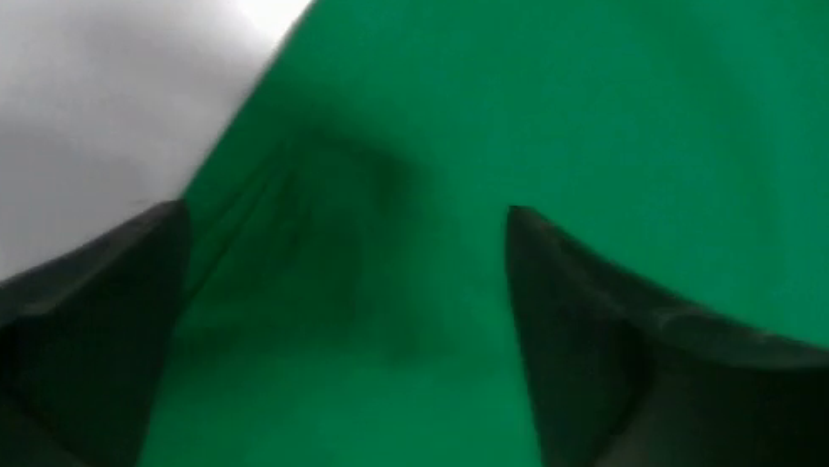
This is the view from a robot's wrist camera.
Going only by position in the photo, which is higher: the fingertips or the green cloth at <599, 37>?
the green cloth at <599, 37>
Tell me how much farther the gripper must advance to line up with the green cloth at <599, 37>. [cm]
7.0 centimetres
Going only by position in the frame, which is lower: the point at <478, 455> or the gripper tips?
the point at <478, 455>
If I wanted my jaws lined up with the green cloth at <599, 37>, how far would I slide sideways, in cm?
right by 7.5 centimetres
